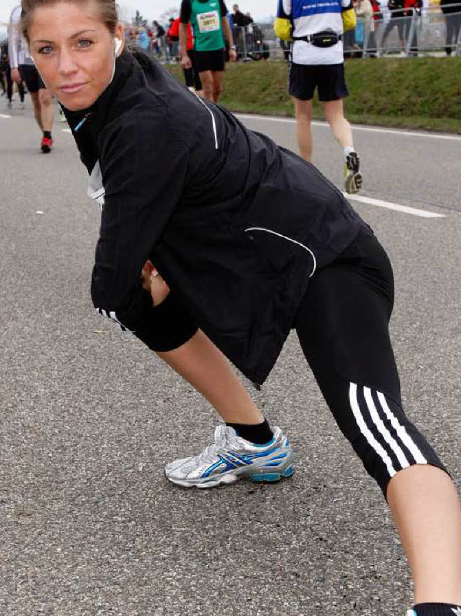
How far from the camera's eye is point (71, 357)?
14.8 ft

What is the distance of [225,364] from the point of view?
2905 mm

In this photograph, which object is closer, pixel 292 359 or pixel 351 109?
pixel 292 359

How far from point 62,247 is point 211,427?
371 centimetres

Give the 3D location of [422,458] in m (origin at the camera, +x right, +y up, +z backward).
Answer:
(0.41, -0.32, -2.09)

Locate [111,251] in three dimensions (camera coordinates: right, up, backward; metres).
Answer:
(-0.27, 0.13, -2.22)

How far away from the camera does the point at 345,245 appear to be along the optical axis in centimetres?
228

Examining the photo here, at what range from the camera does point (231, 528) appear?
2801mm

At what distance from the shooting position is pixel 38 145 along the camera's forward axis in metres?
14.5

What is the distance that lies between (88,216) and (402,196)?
2.68m

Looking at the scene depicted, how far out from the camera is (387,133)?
44.4 ft

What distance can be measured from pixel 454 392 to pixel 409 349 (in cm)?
63

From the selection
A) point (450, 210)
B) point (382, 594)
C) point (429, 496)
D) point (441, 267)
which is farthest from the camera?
point (450, 210)

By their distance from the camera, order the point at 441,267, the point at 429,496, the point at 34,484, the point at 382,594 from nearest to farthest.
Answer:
1. the point at 429,496
2. the point at 382,594
3. the point at 34,484
4. the point at 441,267

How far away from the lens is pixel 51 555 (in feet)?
8.84

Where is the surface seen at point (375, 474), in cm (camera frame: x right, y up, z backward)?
(32, -36, -214)

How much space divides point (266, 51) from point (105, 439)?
940 inches

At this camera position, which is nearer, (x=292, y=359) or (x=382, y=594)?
(x=382, y=594)

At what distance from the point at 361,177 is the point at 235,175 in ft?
19.8

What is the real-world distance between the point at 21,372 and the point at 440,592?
275 centimetres

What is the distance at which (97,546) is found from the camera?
2.73 m

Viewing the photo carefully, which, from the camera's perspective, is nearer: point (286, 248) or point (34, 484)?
point (286, 248)

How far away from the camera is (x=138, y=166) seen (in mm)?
2104
